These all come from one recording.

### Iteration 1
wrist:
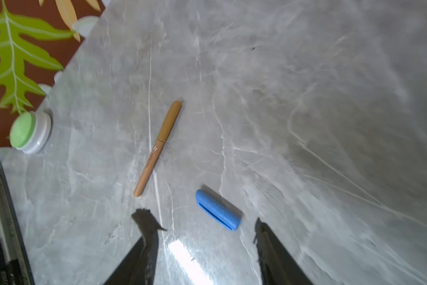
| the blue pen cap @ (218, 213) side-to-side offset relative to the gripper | 0.016 m to the right |
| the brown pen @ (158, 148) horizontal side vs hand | Left |

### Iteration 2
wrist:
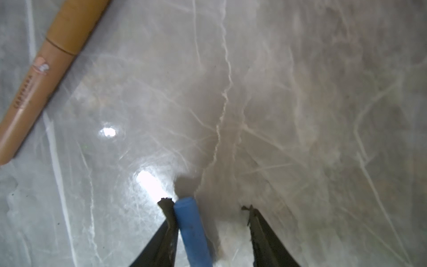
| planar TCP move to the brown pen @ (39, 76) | 0.092 m to the left and 0.077 m up |
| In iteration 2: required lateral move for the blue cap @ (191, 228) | Left |
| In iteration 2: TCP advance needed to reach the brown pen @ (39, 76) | 0.024 m |
